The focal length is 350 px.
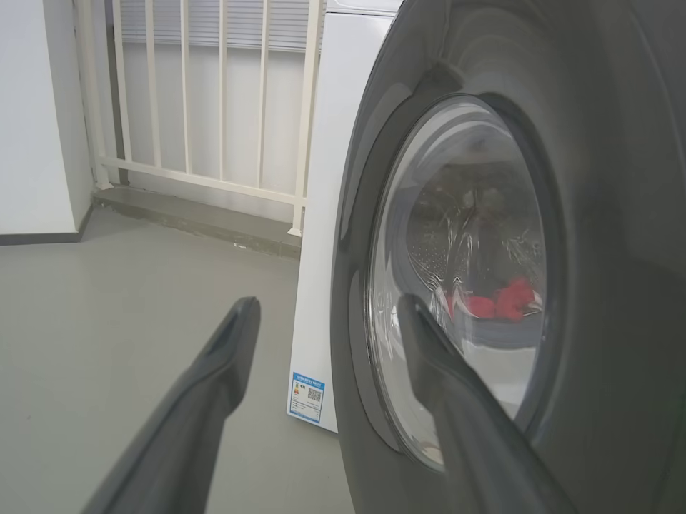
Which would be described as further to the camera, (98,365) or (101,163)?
(101,163)

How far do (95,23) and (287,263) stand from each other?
1.38 meters

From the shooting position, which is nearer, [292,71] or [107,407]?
[107,407]

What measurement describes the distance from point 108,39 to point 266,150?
35.05 inches

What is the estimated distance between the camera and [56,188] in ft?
4.38

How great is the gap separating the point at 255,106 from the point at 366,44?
3.869 ft

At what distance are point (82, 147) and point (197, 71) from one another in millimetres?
641

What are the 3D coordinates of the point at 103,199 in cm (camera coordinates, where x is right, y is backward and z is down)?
(-121.6, -172.0, -29.3)

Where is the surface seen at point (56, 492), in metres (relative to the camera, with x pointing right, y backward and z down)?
(-0.470, -0.513, 0.388)

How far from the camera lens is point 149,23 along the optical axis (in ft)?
4.82

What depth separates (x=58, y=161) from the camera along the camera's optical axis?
130.9cm

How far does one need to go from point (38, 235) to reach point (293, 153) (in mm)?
1112

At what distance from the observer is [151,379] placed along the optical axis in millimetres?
795

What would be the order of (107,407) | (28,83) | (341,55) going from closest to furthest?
1. (341,55)
2. (107,407)
3. (28,83)

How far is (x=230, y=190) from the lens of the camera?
1632mm

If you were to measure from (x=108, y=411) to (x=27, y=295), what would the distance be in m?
0.66

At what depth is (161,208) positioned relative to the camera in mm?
1686

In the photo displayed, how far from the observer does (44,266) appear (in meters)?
1.22

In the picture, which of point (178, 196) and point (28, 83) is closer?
point (28, 83)

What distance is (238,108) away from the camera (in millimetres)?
1525

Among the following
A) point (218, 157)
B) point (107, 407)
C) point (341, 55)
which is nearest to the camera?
point (341, 55)

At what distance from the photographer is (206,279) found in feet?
4.26

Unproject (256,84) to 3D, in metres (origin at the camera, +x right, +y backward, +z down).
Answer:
(-0.361, -1.471, -0.719)
